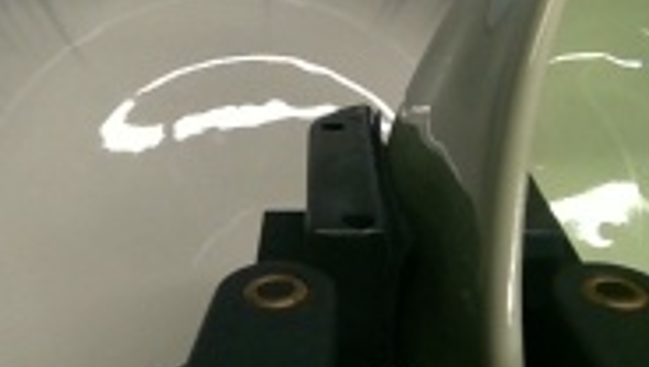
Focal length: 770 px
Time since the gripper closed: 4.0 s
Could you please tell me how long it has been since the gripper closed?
4.0 s
how far away is the white bowl @ (x=54, y=171) from pixel (x=509, y=326)
4.5 in.
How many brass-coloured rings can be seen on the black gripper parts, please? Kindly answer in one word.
Two
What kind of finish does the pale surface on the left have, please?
Smooth and glossy
Q: distance between pixel (x=439, y=160) and pixel (x=573, y=329)?
1.0 in.
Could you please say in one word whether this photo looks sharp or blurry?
Blurry
